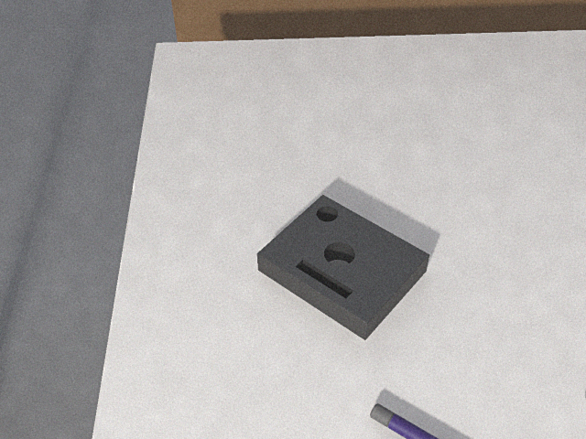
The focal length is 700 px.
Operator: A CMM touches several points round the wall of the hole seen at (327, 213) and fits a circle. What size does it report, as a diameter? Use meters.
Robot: 0.016
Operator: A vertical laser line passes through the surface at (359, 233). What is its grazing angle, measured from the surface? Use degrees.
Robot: 90
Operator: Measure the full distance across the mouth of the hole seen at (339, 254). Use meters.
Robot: 0.021
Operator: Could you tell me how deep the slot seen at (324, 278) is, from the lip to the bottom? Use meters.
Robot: 0.013
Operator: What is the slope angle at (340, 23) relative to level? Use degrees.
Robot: 90
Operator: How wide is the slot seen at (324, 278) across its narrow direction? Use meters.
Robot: 0.009
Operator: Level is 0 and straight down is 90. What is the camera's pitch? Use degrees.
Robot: 47
